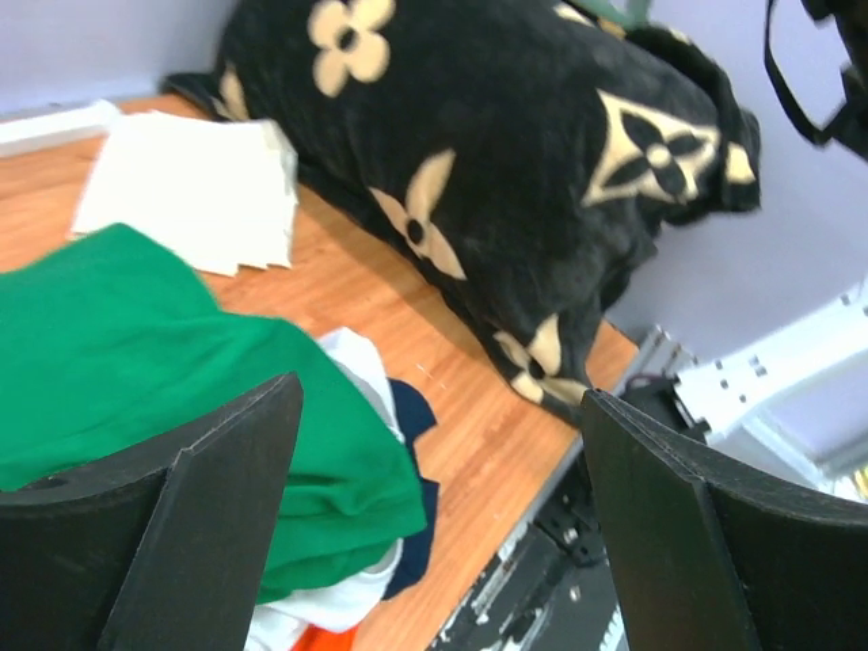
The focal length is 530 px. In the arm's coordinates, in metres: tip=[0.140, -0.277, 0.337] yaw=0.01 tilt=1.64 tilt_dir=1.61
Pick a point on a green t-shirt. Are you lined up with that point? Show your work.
Green t-shirt: at (122, 349)
Going straight down, the gripper lands at: (338, 562)
Offset right in the picture ≈ -0.100 m
Offset up in the picture ≈ 0.031 m
Picture right, in the arm's axes = (cos(yaw), sin(yaw)) = (cos(0.01), sin(0.01)) = (1.000, 0.010)
Picture up, in the arm's axes = (-sin(yaw), cos(yaw)) = (-0.010, 1.000)
Move = offset right × picture right + offset up × picture up = -0.100 × (1.000, 0.010) + 0.031 × (-0.010, 1.000) = (-0.100, 0.030) m
New position = tip + move = (0.140, -0.277) + (-0.100, 0.030) = (0.040, -0.247) m
Distance to move = √((-0.100)² + 0.030²) = 0.104 m
Lined up (within 0.02 m)? 0.104 ≥ 0.02, so no
